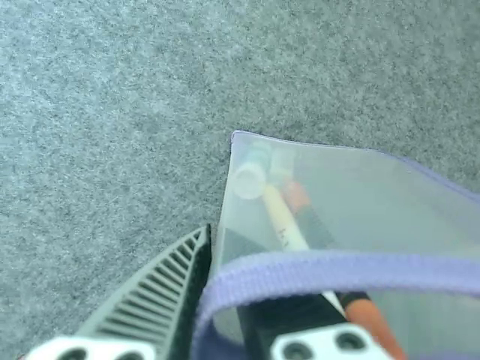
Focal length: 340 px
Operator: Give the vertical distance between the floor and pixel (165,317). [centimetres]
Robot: 18.1 centimetres
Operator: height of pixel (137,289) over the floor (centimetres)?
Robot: 16.8 centimetres
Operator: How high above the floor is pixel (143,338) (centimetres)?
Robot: 18.7 centimetres
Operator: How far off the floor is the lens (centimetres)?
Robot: 27.1 centimetres
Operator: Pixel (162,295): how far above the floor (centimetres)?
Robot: 17.1 centimetres
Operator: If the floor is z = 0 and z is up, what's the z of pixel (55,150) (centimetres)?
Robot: 0.0 centimetres
